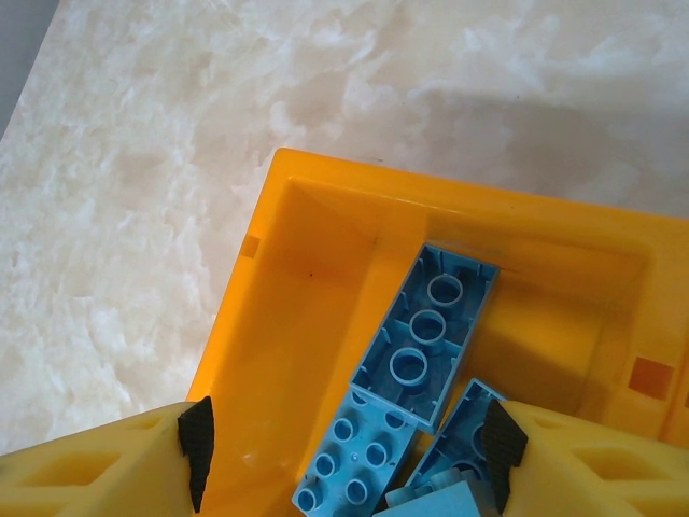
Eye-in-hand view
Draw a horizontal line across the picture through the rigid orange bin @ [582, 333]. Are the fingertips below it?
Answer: yes
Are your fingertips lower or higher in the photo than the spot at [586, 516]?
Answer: higher
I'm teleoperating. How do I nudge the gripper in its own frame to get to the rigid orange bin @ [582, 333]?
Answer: right: 3.5 in, down: 0.8 in and forward: 2.4 in
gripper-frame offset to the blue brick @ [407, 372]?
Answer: right: 0.9 in, down: 1.2 in and forward: 2.0 in
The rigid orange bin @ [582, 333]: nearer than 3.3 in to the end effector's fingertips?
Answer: no
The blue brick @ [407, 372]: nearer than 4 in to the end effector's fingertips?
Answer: yes
